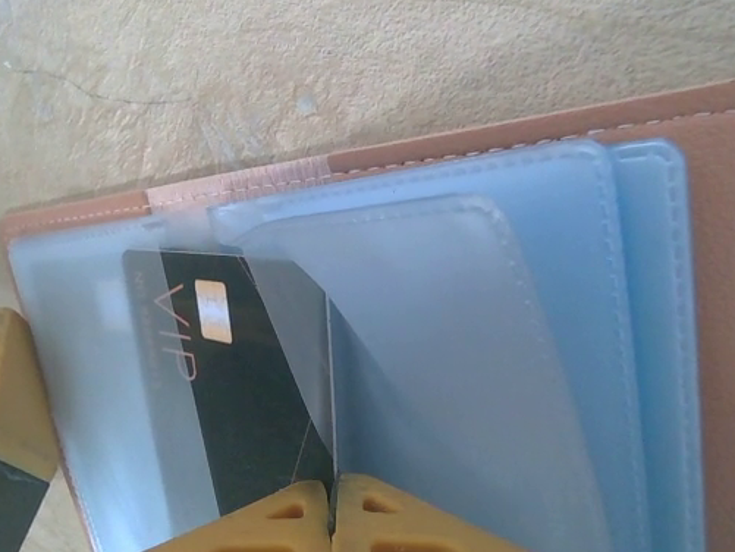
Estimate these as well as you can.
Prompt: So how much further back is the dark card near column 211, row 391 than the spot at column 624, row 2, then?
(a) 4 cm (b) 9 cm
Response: a

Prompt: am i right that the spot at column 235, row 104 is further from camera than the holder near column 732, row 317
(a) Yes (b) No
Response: a

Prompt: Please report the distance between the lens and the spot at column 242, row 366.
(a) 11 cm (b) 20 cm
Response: a

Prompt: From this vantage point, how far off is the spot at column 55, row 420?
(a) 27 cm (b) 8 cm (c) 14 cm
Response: c

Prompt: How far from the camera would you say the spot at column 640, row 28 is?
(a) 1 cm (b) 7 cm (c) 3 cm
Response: b

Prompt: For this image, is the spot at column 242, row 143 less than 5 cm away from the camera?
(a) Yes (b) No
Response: b

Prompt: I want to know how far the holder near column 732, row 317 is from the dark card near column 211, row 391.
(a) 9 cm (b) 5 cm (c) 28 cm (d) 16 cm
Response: a

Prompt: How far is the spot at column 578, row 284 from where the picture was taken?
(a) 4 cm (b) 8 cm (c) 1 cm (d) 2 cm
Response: b

